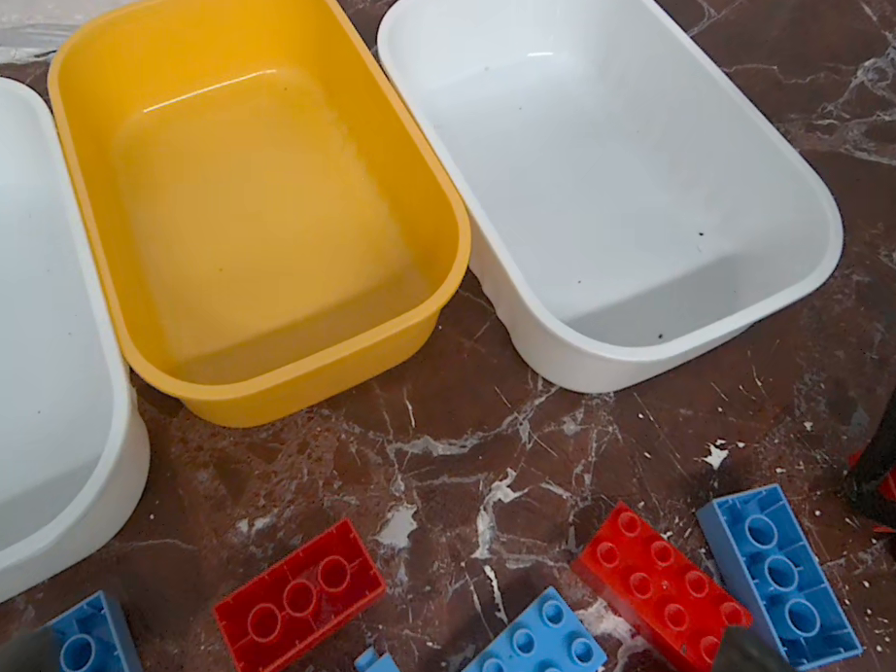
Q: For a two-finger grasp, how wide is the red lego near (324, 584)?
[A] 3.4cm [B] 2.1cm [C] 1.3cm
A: [A] 3.4cm
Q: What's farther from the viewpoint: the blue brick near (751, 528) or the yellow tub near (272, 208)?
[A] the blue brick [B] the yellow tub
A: [B] the yellow tub
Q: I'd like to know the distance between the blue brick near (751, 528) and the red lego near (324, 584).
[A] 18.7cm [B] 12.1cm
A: [A] 18.7cm
